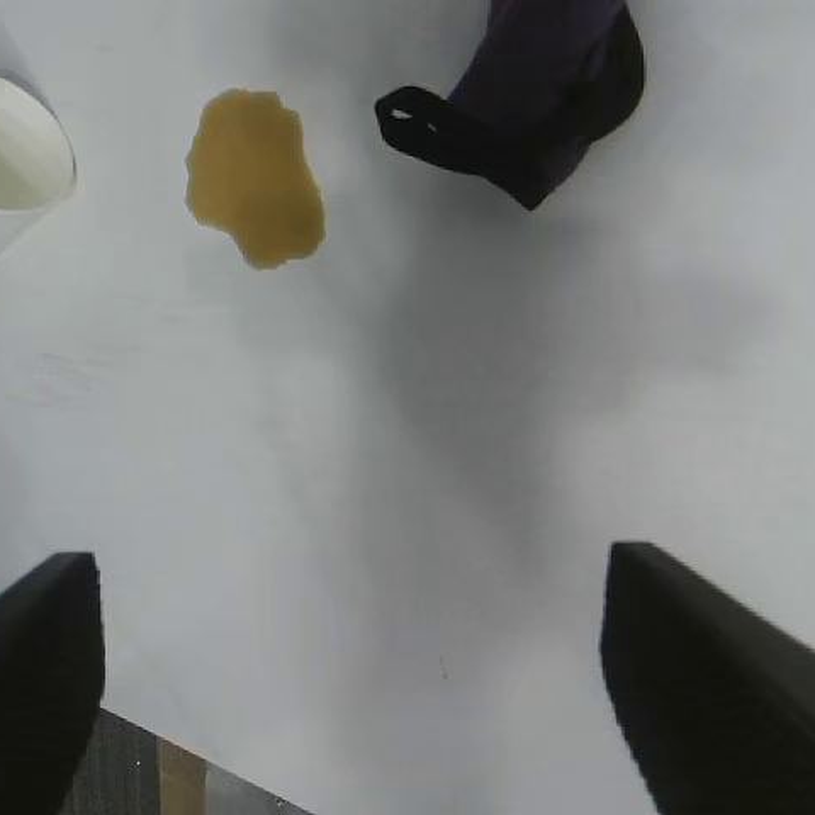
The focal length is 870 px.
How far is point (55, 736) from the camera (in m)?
0.103
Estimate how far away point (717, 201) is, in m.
0.259
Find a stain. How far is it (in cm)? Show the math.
Pixel: (253, 191)
Endpoints: (225, 93), (272, 267)
Span in pixels = √((272 - 225)² + (267 - 93)²) = 180 px
Actual span ≈ 7.0 cm
Depth = focal length × actual span / span in pixels = 870 × 7.0 / 180 = 33.8 cm
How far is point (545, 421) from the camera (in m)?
0.295
